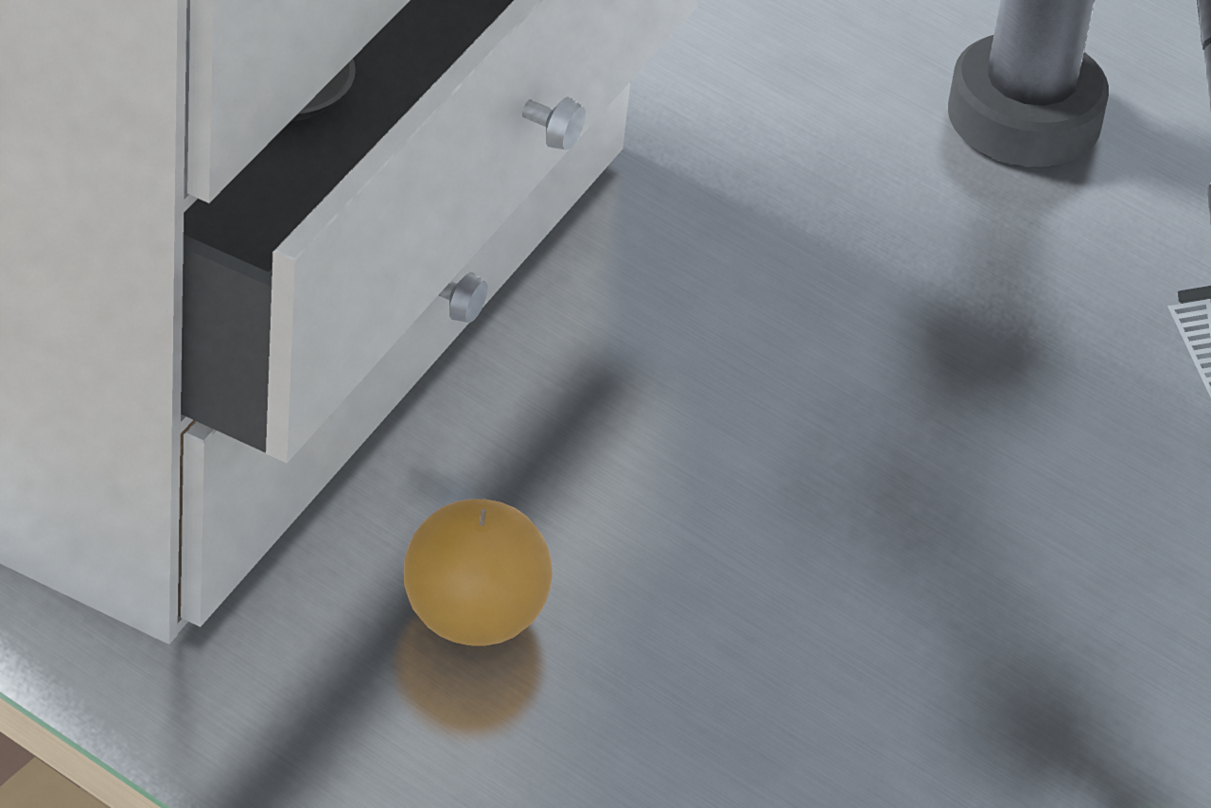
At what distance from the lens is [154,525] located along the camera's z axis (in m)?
2.072

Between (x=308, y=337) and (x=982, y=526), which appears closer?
(x=308, y=337)

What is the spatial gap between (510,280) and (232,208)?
254 mm

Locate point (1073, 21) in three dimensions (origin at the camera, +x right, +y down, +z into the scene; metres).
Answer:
(0.273, -0.223, 2.404)

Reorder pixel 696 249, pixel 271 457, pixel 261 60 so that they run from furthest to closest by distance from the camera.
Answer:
1. pixel 696 249
2. pixel 271 457
3. pixel 261 60

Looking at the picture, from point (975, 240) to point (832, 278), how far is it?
9.5 cm

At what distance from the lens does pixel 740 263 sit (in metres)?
2.374

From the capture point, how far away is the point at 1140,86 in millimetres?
2521

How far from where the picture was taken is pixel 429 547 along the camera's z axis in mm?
2107

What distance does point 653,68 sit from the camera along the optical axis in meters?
2.495

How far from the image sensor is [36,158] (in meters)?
1.946

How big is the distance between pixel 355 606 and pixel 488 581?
0.095 meters

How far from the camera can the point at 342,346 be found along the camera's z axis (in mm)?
2014

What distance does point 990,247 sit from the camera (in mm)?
2402

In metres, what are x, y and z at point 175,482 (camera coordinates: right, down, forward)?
(-0.214, 0.039, 2.049)

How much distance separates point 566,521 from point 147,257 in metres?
0.354

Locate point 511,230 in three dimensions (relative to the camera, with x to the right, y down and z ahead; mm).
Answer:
(-53, -97, 2307)

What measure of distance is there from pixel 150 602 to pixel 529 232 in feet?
1.162

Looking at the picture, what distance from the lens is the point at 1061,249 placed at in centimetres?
240.6

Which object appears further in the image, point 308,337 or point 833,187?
point 833,187

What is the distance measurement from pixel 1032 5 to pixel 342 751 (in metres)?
0.640

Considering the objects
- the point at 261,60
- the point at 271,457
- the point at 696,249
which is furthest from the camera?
the point at 696,249

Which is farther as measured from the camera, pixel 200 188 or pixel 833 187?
pixel 833 187
